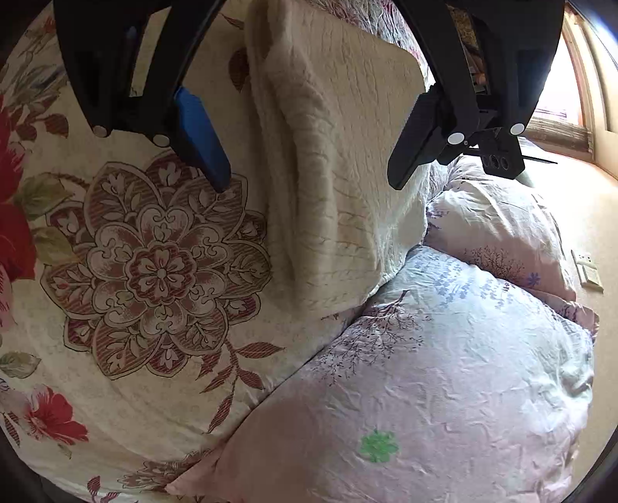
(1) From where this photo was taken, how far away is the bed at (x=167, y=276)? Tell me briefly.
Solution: About 0.110 meters from the camera.
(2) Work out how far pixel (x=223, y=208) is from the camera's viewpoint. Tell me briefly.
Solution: Depth: 0.128 meters.
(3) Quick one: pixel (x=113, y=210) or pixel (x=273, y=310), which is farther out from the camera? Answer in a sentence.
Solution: The more distant is pixel (x=273, y=310).
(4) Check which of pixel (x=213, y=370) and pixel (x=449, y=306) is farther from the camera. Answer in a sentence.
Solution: It's pixel (x=449, y=306).
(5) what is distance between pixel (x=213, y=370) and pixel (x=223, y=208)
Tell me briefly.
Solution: About 0.108 meters apart.
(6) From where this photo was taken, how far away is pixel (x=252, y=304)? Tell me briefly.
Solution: Depth: 0.154 meters.
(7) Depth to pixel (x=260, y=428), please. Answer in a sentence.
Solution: The depth is 0.146 meters.
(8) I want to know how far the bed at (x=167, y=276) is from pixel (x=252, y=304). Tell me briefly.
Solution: approx 0.062 meters
